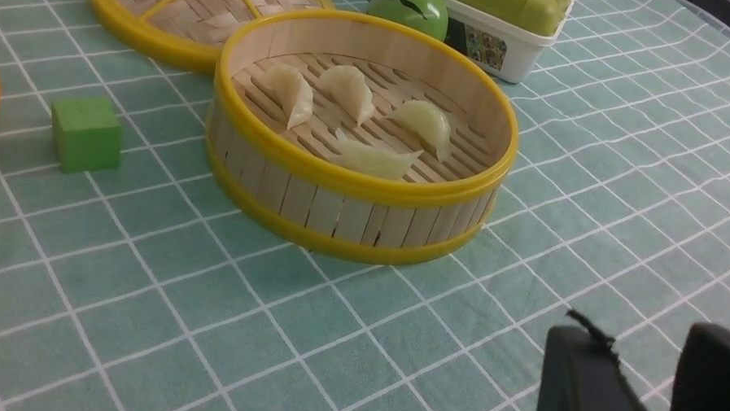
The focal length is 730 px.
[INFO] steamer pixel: x=349, y=207
